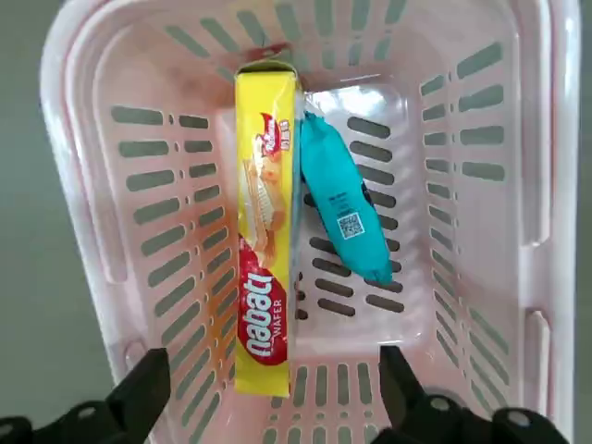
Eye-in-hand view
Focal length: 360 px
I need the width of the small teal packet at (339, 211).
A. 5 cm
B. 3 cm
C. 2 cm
B
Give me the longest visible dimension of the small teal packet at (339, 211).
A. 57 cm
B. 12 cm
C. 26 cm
B
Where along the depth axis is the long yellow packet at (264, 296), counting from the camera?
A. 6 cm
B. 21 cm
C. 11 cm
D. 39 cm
B
